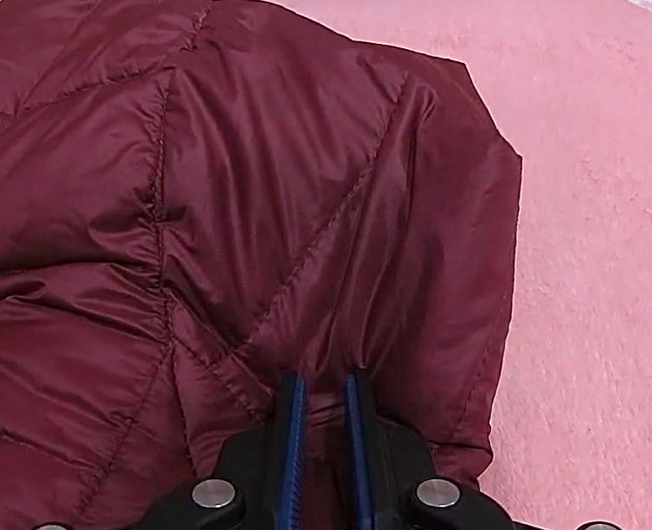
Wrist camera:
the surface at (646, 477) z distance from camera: 11.6 centimeters
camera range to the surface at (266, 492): 7.8 centimeters
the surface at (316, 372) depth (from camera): 11.5 centimeters
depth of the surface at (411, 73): 12.4 centimeters
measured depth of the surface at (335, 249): 11.5 centimeters
